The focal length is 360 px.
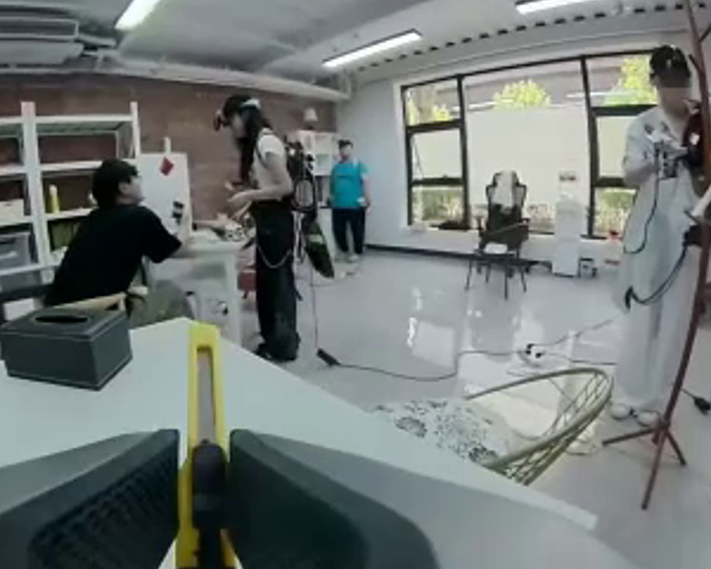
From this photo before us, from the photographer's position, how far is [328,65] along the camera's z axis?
382.1cm

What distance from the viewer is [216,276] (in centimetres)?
193.9

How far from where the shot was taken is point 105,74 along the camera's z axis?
9.129 feet

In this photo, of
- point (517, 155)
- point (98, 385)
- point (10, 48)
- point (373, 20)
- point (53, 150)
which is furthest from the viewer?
point (517, 155)

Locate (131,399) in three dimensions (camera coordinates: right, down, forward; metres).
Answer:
(-0.305, 0.174, 0.431)

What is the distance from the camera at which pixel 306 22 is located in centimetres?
337.2

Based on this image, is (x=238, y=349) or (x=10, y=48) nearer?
(x=238, y=349)

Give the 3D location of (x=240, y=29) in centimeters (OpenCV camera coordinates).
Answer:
(-101.6, -272.4, 318.0)

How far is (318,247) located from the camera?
6.763ft

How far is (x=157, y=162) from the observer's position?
2901mm

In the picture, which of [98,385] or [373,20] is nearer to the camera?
[98,385]

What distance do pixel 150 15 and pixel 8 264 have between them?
266.6 cm

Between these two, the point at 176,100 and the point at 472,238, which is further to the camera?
the point at 472,238

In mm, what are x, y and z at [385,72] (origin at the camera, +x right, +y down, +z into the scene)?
(604, -3052, 5009)

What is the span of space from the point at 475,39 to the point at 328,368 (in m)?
4.443

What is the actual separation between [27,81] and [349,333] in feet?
12.560

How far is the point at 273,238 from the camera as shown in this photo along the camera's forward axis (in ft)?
6.351

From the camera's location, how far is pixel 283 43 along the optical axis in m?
3.431

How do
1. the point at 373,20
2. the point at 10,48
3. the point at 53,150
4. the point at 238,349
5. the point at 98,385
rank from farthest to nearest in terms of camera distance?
the point at 373,20 > the point at 53,150 > the point at 10,48 > the point at 238,349 > the point at 98,385

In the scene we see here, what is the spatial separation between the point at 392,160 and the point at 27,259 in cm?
495.3

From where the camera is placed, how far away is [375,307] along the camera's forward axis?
328.4 centimetres

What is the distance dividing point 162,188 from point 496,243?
3314 mm

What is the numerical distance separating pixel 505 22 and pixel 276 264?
13.224 ft
